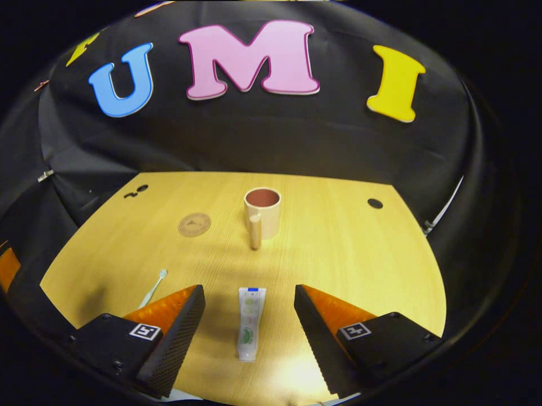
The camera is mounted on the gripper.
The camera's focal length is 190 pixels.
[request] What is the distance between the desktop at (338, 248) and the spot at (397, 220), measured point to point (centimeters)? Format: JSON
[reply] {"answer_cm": 25.5}
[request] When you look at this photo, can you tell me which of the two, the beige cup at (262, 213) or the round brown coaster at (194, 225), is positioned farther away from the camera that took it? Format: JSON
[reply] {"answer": "round brown coaster"}
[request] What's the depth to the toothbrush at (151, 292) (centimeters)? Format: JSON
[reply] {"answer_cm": 25.0}
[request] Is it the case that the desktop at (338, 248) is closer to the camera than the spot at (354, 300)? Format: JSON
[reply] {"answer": false}
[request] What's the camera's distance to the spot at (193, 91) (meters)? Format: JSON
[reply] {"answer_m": 0.378}
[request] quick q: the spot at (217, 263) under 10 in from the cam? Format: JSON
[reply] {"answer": false}
